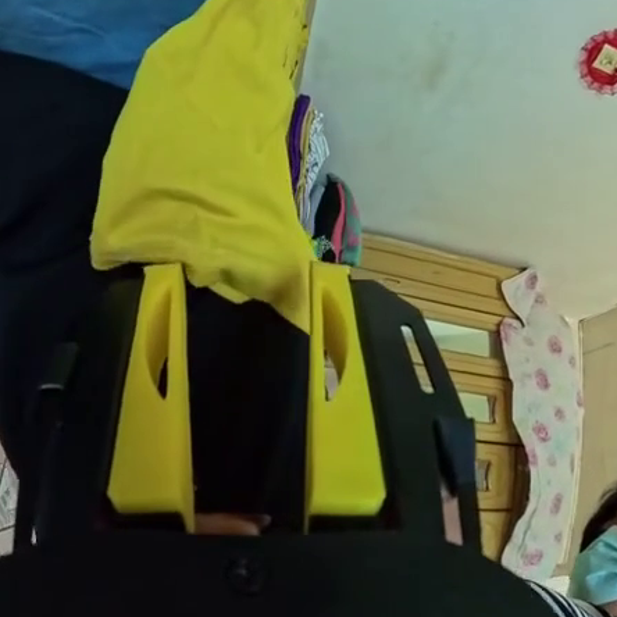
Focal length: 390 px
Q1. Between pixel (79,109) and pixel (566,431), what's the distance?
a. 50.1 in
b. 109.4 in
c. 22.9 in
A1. b.

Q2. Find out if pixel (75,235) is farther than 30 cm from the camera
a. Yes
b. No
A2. b.

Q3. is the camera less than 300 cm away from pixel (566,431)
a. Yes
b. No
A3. a.

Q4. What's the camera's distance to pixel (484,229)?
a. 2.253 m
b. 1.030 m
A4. a.

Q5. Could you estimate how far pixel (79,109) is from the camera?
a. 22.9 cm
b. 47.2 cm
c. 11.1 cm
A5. a.

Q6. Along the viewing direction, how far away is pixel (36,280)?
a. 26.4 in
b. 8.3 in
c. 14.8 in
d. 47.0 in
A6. b.

